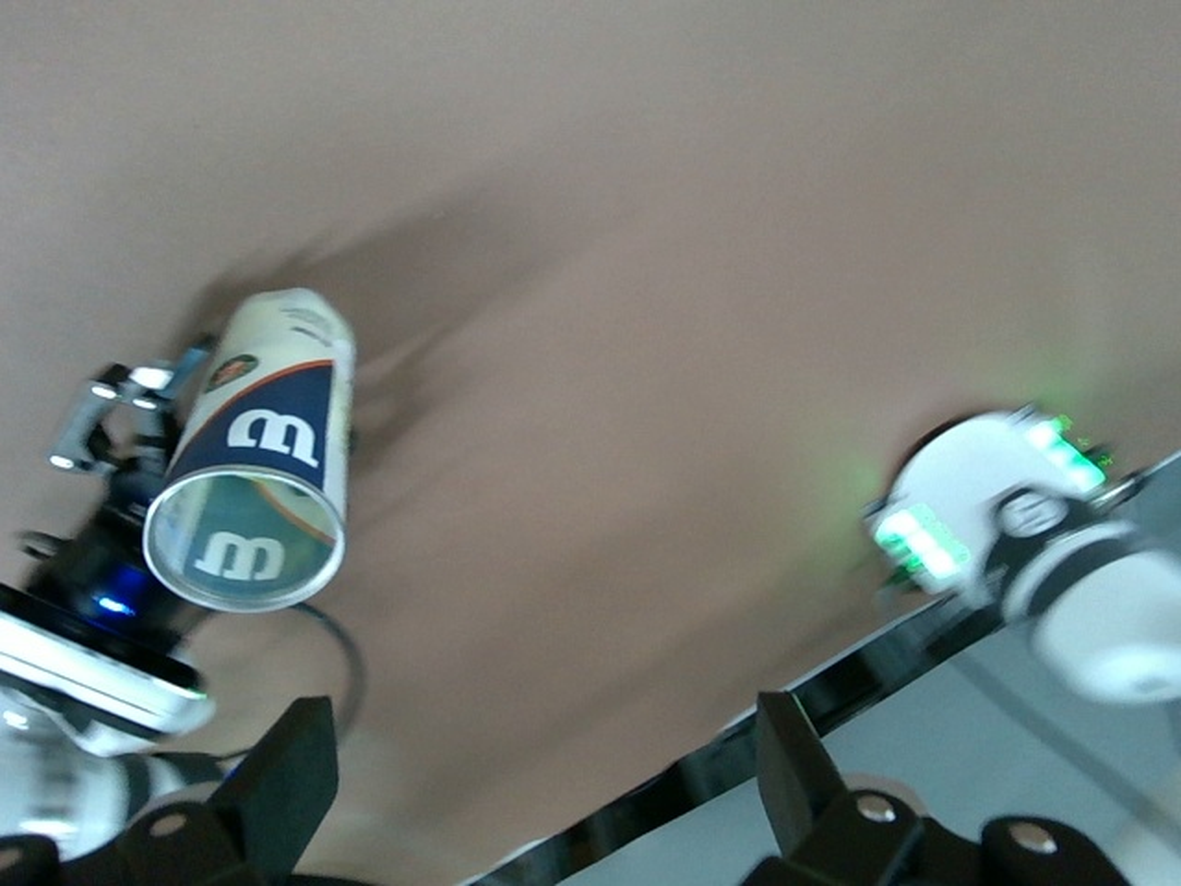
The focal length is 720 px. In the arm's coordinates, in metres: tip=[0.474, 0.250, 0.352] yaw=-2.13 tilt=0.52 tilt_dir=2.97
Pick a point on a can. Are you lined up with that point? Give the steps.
Can: at (244, 526)
Where the gripper would land: (451, 235)
Gap right in the picture ≈ -0.116 m
Gap up in the picture ≈ -0.076 m
Picture right, in the arm's axes = (cos(yaw), sin(yaw)) = (cos(-2.13), sin(-2.13)) = (-0.531, -0.848)
Picture up, in the arm's axes = (-sin(yaw), cos(yaw)) = (0.848, -0.531)
Move = gap right · picture right + gap up · picture up = -0.116 · (-0.531, -0.848) + (-0.076) · (0.848, -0.531) = (-0.003, 0.139) m
Target = tip + move = (0.474, 0.250) + (-0.003, 0.139) = (0.471, 0.389) m
Distance to move = √((-0.003)² + 0.139²) = 0.139 m
Lined up (within 0.02 m)? 0.139 ≥ 0.02, so no
